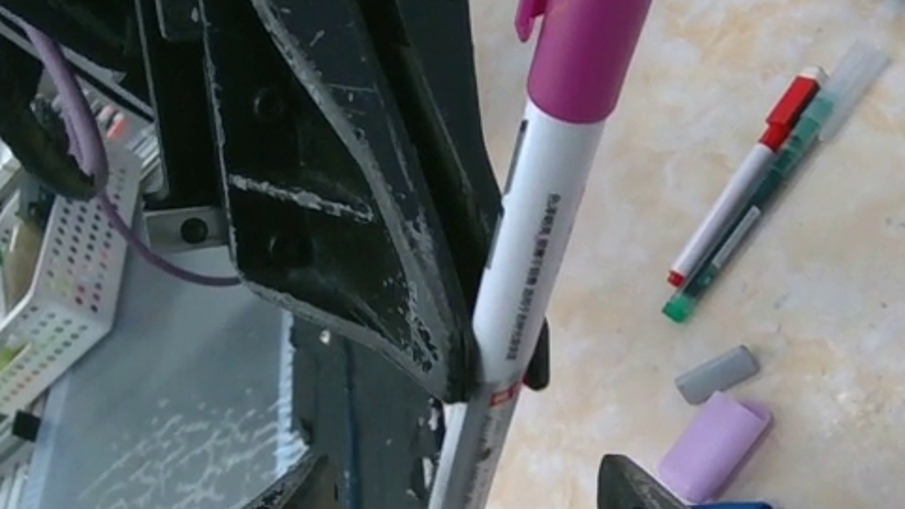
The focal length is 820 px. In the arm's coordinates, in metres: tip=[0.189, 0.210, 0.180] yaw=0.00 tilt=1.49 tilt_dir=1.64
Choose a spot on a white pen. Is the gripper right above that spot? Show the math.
White pen: pixel (592, 2)
Going straight down, the gripper lands at: (468, 472)
Error right in the image ~ 0.064 m
Error up in the image ~ 0.013 m
Image right, in the arm's axes = (cos(yaw), sin(yaw)) = (cos(0.00), sin(0.00)) = (1.000, 0.000)
Image up, in the arm's axes = (-sin(yaw), cos(yaw)) = (0.000, 1.000)
Move = error right * image right + error up * image up = 0.064 * (1.000, 0.000) + 0.013 * (0.000, 1.000) = (0.064, 0.013) m
Target = tip + move = (0.189, 0.210) + (0.064, 0.013) = (0.253, 0.223) m
Distance to move = sqrt(0.064**2 + 0.013**2) = 0.065 m
Lined up (within 0.02 m)? 0.065 >= 0.02, so no
